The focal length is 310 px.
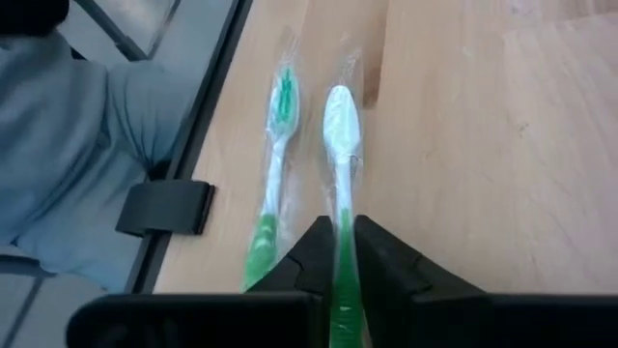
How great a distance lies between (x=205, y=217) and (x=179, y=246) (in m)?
0.02

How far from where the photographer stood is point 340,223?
0.307ft

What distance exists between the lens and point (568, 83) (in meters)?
0.10

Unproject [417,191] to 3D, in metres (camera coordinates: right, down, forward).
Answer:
(0.035, 0.005, 0.102)

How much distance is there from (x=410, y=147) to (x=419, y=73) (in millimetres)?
32

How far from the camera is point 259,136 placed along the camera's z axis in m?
0.14

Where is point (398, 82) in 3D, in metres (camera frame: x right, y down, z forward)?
(0.034, -0.036, 0.122)

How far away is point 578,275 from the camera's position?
78mm

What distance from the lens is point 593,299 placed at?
0.111 feet

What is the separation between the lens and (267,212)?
108mm

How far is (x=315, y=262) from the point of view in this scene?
7.1 centimetres

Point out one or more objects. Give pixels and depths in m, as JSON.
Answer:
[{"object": "wooden table", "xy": [463, 145], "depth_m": 0.102}, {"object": "black frame rail", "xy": [208, 92], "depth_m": 0.171}]

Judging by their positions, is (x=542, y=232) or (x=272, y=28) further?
(x=272, y=28)

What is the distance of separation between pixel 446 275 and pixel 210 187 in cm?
10.5

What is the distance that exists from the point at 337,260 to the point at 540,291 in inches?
2.08

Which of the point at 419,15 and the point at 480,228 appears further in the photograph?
the point at 419,15

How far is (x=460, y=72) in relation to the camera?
4.46 inches

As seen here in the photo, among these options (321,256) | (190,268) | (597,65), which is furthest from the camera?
(190,268)
